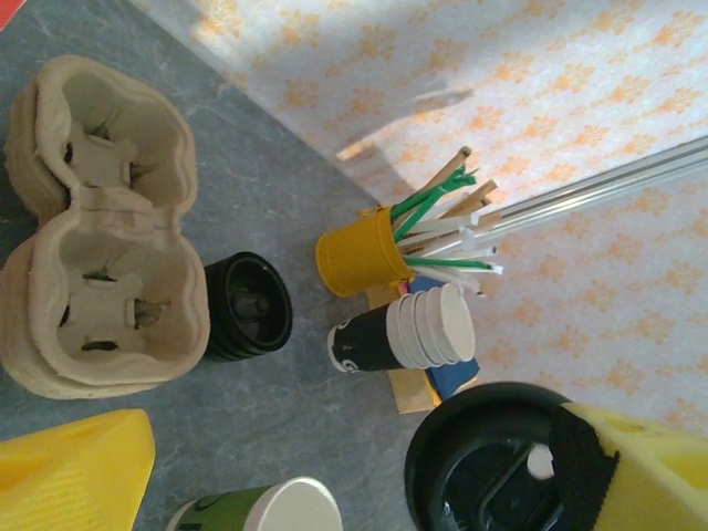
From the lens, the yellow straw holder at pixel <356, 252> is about 54.2 centimetres away.
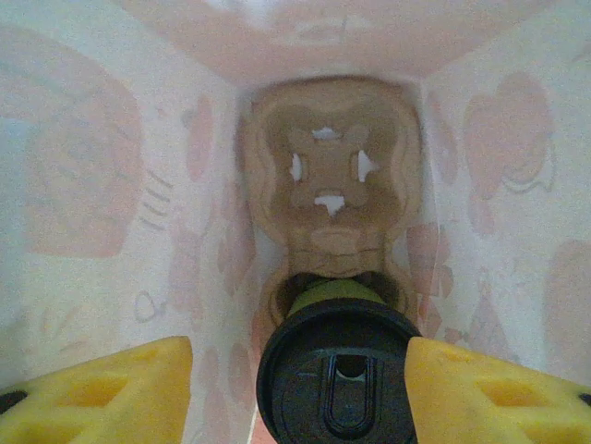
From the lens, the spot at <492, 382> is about 7.0 centimetres away.
